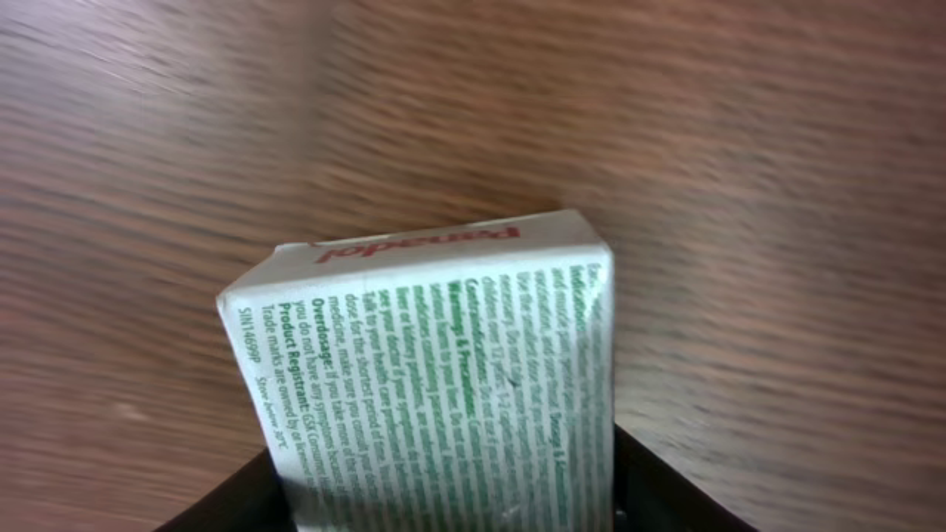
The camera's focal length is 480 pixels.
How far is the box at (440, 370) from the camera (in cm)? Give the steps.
Actual size: about 5.1 cm
Edges: (241, 370), (611, 370)
Size in the image = 611 - 241 = 370 px
Distance from the camera = focal length * actual size / size in the image = 480 * 5.1 / 370 = 6.6 cm
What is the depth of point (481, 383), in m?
0.067
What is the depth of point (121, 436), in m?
0.104
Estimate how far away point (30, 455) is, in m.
0.107
